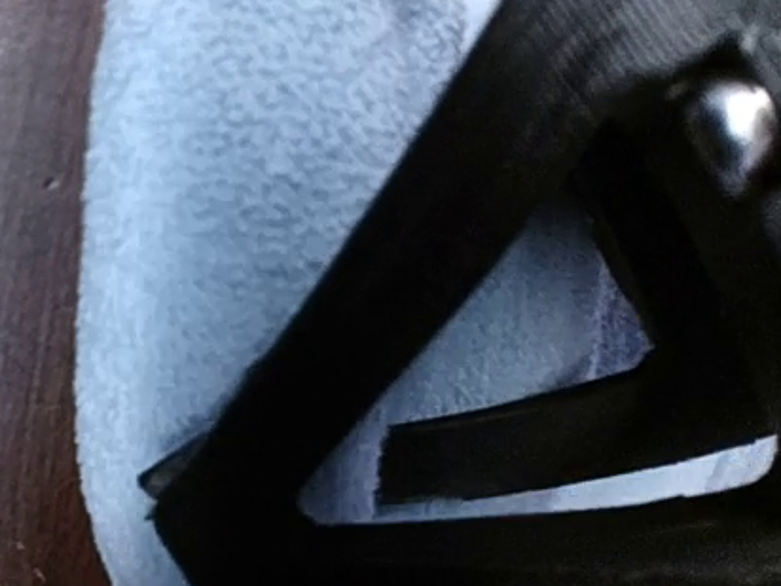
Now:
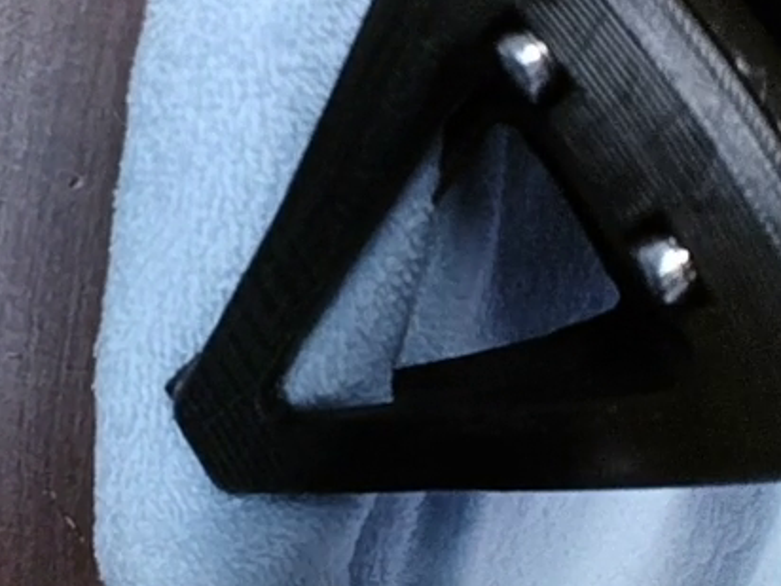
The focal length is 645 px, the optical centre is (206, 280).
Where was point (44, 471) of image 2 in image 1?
[9, 519]
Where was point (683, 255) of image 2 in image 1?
out of view
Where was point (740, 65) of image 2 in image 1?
out of view
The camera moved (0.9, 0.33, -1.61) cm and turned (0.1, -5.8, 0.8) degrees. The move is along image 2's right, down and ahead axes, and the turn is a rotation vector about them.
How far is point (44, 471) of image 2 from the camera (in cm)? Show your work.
Match in image 1: (9, 519)
Lens distortion: too large to triangulate
Depth ≈ 11.2 cm
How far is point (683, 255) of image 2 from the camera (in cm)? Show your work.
Match in image 1: out of view, so can't triangulate
Depth ≈ 4.1 cm
